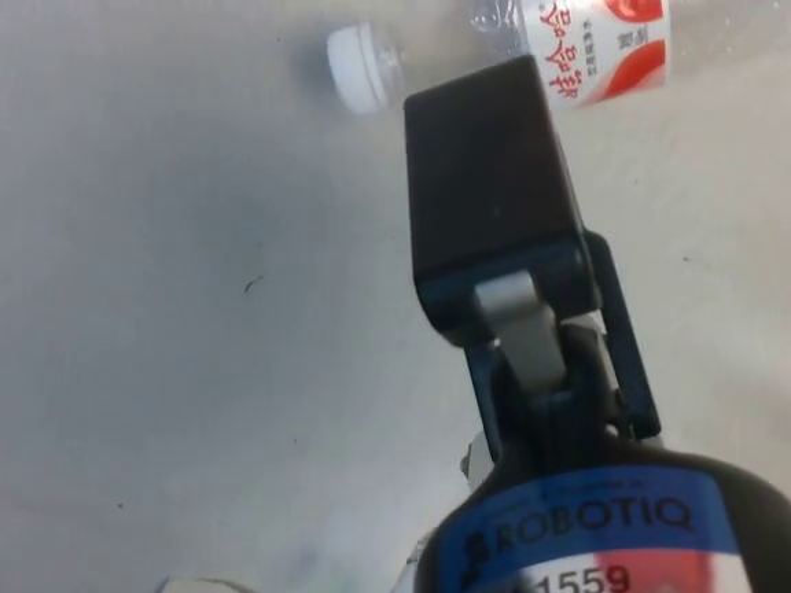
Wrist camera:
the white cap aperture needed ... 2 centimeters
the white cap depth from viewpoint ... 31 centimeters
